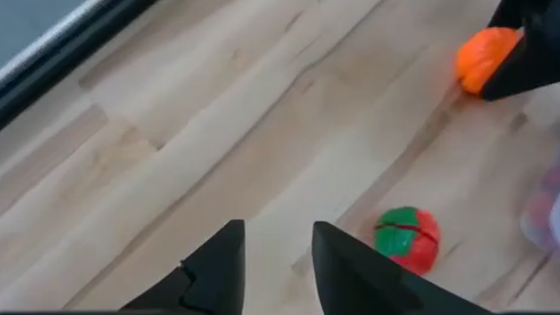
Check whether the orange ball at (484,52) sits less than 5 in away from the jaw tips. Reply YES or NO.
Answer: NO
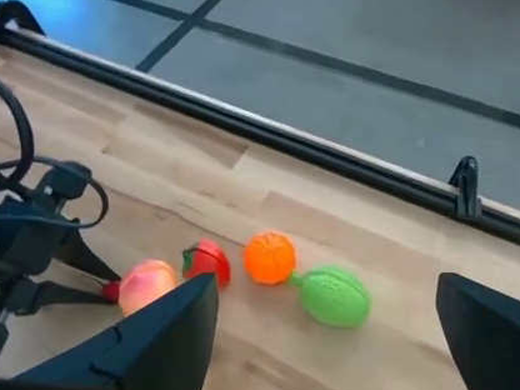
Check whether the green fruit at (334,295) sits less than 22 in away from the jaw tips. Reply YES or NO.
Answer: YES
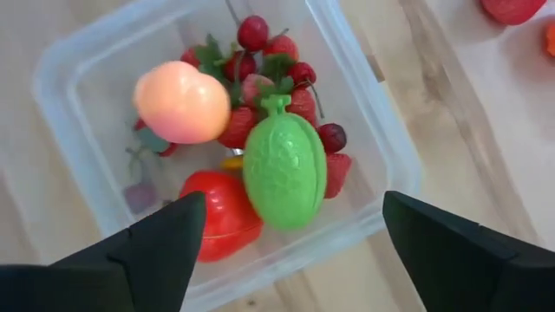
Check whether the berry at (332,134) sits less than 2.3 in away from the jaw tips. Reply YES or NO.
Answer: NO
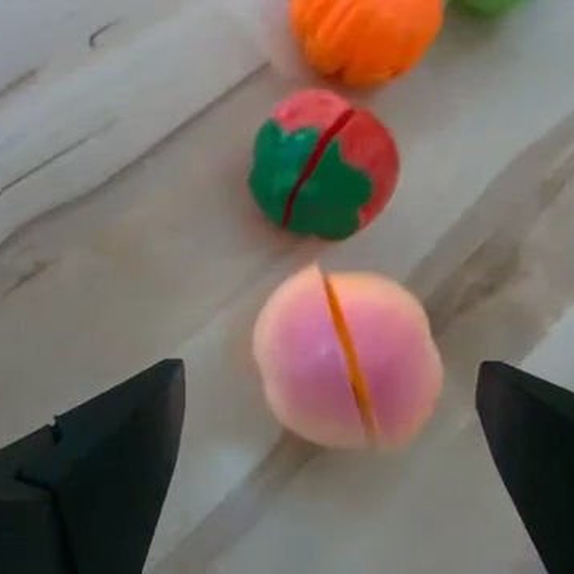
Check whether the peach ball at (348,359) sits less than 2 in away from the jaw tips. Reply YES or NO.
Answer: YES
